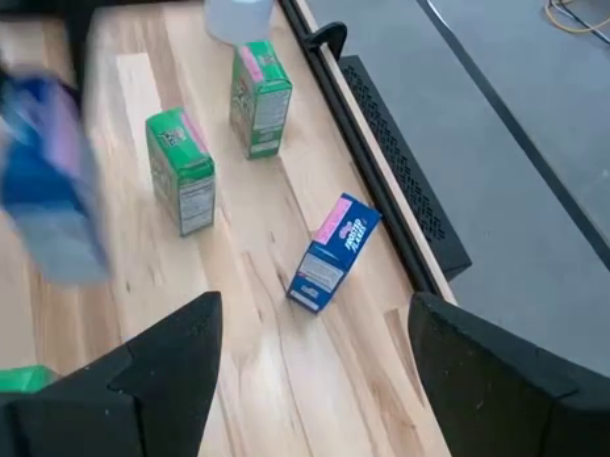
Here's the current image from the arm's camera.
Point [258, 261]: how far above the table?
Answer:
0.0 cm
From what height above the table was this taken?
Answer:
44.3 cm
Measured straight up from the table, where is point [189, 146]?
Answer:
12.8 cm
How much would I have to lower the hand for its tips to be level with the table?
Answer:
34.0 cm
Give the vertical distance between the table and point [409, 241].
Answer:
1.6 cm
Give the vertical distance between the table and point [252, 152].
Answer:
1.6 cm
